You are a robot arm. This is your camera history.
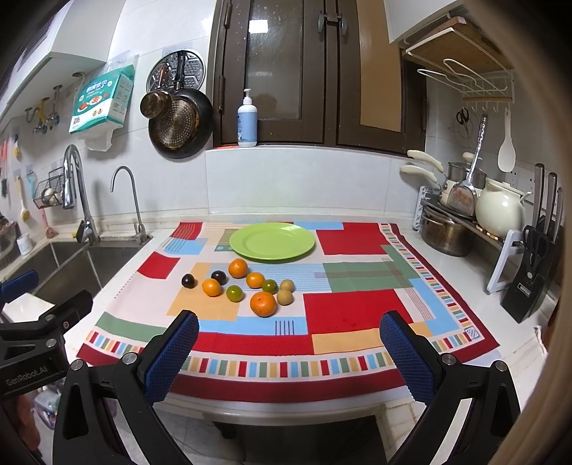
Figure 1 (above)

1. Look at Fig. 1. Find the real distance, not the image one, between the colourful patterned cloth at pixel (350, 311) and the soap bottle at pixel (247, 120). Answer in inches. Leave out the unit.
22.4
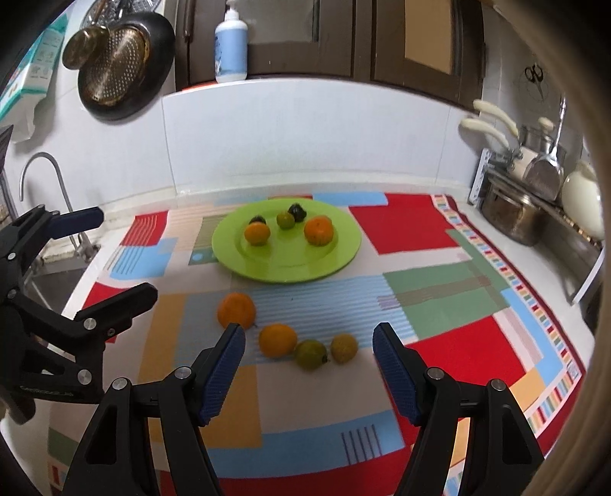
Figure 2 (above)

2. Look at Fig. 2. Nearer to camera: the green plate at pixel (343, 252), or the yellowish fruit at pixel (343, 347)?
yellowish fruit
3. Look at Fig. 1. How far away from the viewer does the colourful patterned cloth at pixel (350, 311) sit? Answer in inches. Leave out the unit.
14.0
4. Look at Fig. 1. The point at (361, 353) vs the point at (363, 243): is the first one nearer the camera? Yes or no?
Yes
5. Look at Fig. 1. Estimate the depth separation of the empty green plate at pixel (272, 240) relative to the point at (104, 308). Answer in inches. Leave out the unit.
11.5
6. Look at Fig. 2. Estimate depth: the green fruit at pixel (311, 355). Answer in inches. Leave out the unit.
7.4
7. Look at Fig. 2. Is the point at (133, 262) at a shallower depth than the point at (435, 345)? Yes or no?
No
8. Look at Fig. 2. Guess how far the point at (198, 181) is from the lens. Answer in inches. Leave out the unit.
15.9
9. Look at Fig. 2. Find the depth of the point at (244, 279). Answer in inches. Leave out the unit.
11.3
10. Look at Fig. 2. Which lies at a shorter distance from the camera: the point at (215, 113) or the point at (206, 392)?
point at (206, 392)
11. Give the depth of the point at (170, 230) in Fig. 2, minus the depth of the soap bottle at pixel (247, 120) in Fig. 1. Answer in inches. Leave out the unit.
-7.2
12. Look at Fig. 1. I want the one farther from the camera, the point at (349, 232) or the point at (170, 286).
point at (349, 232)
